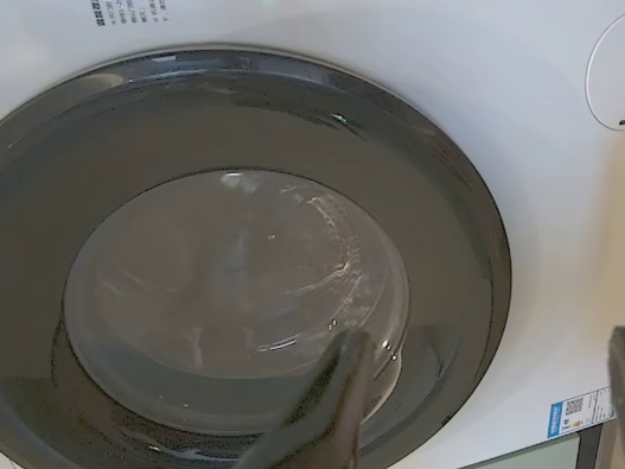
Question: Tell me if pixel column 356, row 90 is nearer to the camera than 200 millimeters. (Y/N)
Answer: N.

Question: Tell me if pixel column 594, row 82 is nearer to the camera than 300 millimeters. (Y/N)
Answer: N.

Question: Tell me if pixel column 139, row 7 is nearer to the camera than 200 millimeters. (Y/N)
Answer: N.

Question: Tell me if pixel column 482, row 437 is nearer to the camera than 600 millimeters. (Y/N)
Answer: N.

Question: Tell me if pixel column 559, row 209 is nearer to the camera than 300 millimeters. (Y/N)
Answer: N.

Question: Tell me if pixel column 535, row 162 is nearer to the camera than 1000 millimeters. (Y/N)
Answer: Y.

